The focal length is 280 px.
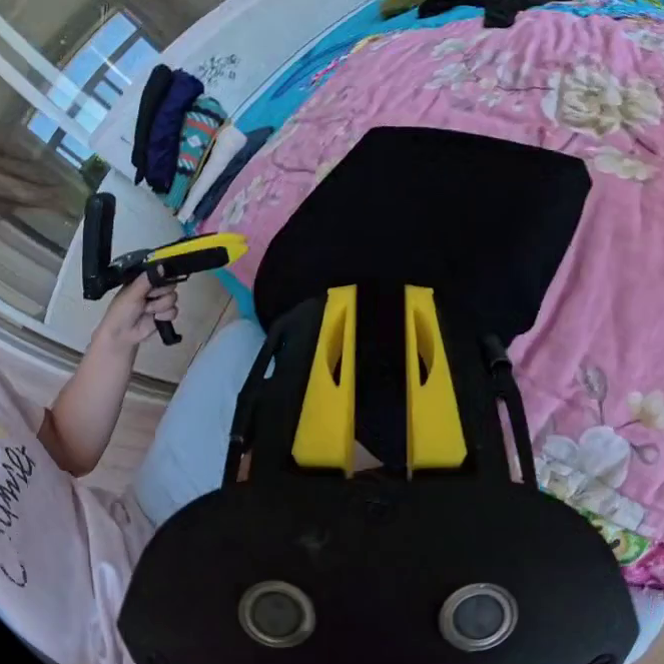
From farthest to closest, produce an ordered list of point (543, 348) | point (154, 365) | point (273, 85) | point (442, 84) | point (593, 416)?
point (154, 365), point (273, 85), point (442, 84), point (543, 348), point (593, 416)

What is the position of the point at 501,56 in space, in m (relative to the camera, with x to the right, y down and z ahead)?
(0.327, -0.557, 0.311)

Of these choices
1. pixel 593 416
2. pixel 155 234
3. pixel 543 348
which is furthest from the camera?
pixel 155 234

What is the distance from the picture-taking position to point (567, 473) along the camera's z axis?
169 millimetres

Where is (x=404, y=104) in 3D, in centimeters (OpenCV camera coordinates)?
(13.2, -45.9, 43.1)

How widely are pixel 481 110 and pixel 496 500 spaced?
0.532 meters

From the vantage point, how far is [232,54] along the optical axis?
93.7 cm

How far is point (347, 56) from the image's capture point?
771 mm

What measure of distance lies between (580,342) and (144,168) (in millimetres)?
1141

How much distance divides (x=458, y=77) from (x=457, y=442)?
65.4 cm

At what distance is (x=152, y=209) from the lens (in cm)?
127.7

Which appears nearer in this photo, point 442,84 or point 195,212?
point 442,84

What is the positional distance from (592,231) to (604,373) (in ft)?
0.473

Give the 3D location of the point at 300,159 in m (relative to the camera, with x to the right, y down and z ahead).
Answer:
(-0.086, -0.395, 0.573)

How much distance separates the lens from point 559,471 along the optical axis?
174 mm

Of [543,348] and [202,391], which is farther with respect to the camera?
[202,391]

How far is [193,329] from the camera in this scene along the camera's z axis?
71.70 inches

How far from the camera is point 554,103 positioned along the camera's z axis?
23.8 cm

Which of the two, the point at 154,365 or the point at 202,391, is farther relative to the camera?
the point at 154,365

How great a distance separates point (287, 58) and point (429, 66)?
119.6 cm

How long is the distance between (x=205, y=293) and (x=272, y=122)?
46.40 inches

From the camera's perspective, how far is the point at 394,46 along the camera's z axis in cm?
56.2

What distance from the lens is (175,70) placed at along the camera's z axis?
598 mm
